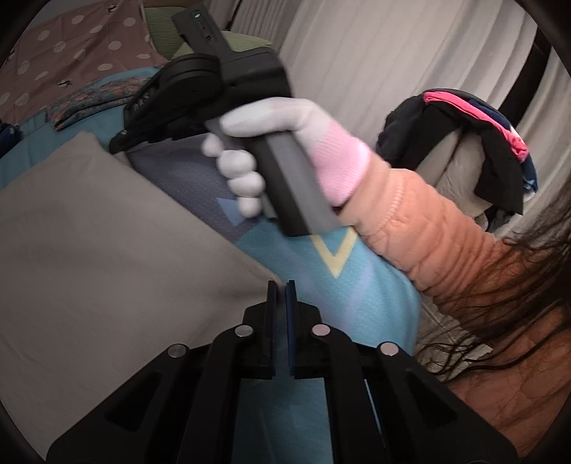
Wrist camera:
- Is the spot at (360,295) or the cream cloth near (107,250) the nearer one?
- the cream cloth near (107,250)
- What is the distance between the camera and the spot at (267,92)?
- approximately 0.120 m
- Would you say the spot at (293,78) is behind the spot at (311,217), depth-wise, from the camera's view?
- yes
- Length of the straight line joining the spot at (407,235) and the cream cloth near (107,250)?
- approximately 0.249 m
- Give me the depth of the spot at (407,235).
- approximately 0.185 m
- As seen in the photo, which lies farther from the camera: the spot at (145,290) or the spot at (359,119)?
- the spot at (359,119)
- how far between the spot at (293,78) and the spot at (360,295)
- approximately 1.152 m
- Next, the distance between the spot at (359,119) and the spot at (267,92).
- approximately 1.020 m
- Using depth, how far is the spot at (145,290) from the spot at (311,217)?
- approximately 0.119 m
